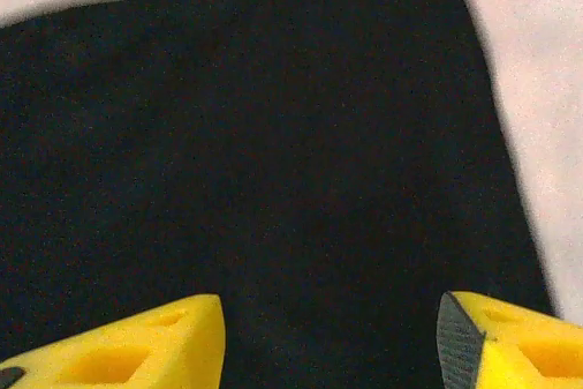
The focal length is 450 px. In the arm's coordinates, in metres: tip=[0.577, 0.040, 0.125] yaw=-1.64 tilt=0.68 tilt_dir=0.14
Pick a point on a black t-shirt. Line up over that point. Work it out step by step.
Black t-shirt: pixel (250, 121)
Where the gripper would land: (370, 278)
Error right in the image ≈ -0.054 m
Error up in the image ≈ 0.070 m
Image right, in the arm's axes = (cos(yaw), sin(yaw)) = (cos(-1.64), sin(-1.64)) = (-0.069, -0.998)
Image up, in the arm's axes = (-sin(yaw), cos(yaw)) = (0.998, -0.069)
Move = error right × image right + error up × image up = -0.054 × (-0.069, -0.998) + 0.070 × (0.998, -0.069) = (0.074, 0.049) m
Target = tip + move = (0.577, 0.040) + (0.074, 0.049) = (0.651, 0.089) m
Length of the move = √(0.074² + 0.049²) = 0.089 m
Lined up before moving (within 0.02 m)? 0.089 ≥ 0.02, so no
